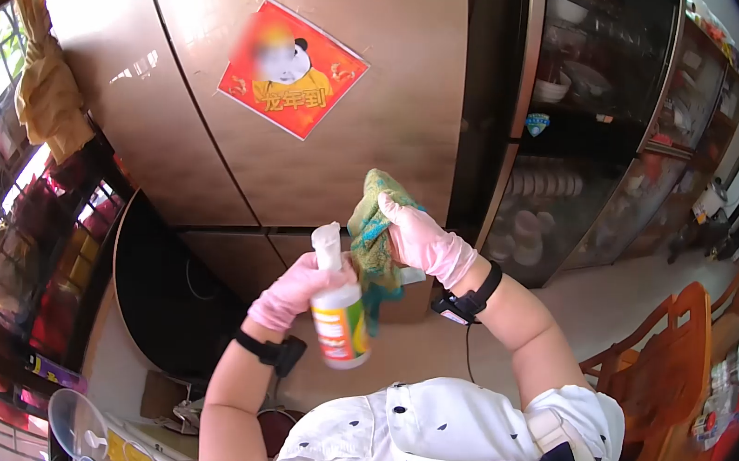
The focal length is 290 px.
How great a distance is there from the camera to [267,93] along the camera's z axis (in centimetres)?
45.1

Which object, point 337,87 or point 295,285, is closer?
point 295,285

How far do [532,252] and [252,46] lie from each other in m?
1.44

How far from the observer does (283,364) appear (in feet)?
1.34

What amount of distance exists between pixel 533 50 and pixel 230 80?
63.4 centimetres

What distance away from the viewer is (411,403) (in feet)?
0.90

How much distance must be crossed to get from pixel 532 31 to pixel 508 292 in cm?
54.2

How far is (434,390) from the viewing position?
0.926 ft

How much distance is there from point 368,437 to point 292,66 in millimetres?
522

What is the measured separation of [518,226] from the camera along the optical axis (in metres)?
1.19

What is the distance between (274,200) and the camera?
698mm

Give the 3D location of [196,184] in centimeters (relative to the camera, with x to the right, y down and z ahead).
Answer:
(-44.4, -11.5, 63.6)

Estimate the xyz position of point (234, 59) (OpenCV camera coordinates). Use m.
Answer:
(-0.230, -0.294, 0.391)

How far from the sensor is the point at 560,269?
1365mm

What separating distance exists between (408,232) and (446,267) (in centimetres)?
6.7

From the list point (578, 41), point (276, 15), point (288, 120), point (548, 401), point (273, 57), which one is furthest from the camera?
point (578, 41)

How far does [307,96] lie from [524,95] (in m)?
0.50

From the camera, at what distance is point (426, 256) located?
0.36 m

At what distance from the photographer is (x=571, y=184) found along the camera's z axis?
930 millimetres

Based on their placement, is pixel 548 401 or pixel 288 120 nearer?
pixel 548 401

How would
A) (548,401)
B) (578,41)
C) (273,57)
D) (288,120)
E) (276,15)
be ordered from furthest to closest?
(578,41) > (288,120) > (273,57) > (276,15) > (548,401)

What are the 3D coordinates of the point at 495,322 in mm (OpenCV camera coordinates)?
(176, 129, 359)

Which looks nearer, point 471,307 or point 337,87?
point 471,307
